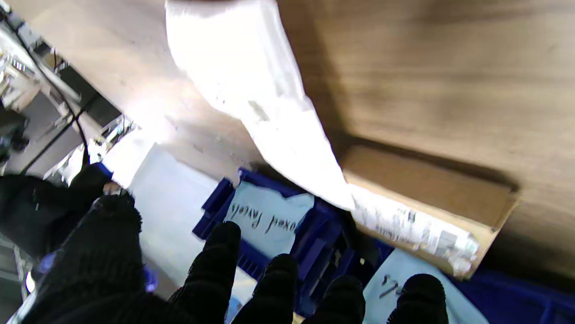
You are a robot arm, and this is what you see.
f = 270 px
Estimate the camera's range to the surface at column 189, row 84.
about 339 mm

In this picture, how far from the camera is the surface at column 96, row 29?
about 376 mm

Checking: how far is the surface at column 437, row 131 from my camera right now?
about 176 mm

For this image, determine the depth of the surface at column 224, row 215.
about 430 mm

